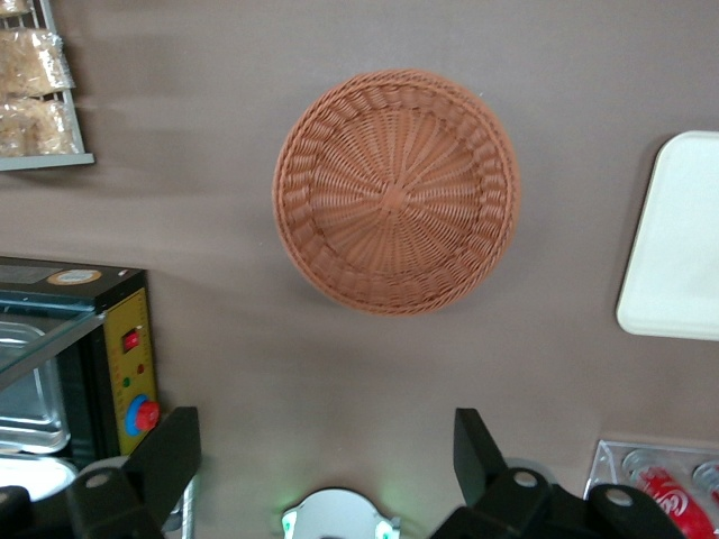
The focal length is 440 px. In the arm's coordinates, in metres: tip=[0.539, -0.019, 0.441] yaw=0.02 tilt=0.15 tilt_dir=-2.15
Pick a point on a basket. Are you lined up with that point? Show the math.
Basket: pixel (396, 190)
Going straight down, the gripper lands at: (378, 222)
Gap right in the image ≈ 0.023 m
Gap up in the image ≈ 0.042 m
Image right, in the arm's axes = (cos(yaw), sin(yaw)) = (cos(0.02), sin(0.02)) = (1.000, 0.020)
Image up, in the arm's axes = (-sin(yaw), cos(yaw)) = (-0.020, 1.000)
Move = gap right * image right + gap up * image up = 0.023 * (1.000, 0.020) + 0.042 * (-0.020, 1.000) = (0.022, 0.042) m
Target = tip + move = (0.539, -0.019) + (0.022, 0.042) = (0.561, 0.023) m
Length of the move = sqrt(0.022^2 + 0.042^2) = 0.047 m
Lined up (within 0.02 m)? 0.047 >= 0.02, so no
